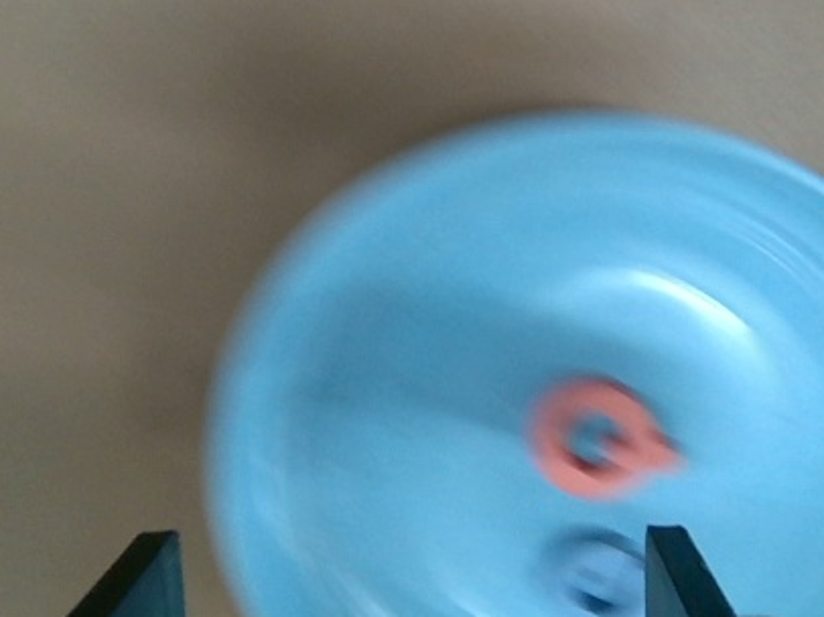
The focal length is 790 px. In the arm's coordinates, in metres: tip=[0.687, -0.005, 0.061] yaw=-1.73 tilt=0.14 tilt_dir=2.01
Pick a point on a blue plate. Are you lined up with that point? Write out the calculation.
Blue plate: pixel (423, 356)
Where the gripper would land: (446, 435)
Offset right in the picture ≈ -0.006 m
Offset up in the picture ≈ 0.023 m
Picture right, in the arm's axes = (cos(yaw), sin(yaw)) = (cos(-1.73), sin(-1.73)) = (-0.159, -0.987)
Picture up, in the arm's axes = (-sin(yaw), cos(yaw)) = (0.987, -0.159)
Move = offset right × picture right + offset up × picture up = -0.006 × (-0.159, -0.987) + 0.023 × (0.987, -0.159) = (0.024, 0.002) m
Target = tip + move = (0.687, -0.005) + (0.024, 0.002) = (0.711, -0.003) m
Length of the move = √(0.024² + 0.002²) = 0.024 m
Lined up (within 0.02 m)? 0.024 ≥ 0.02, so no
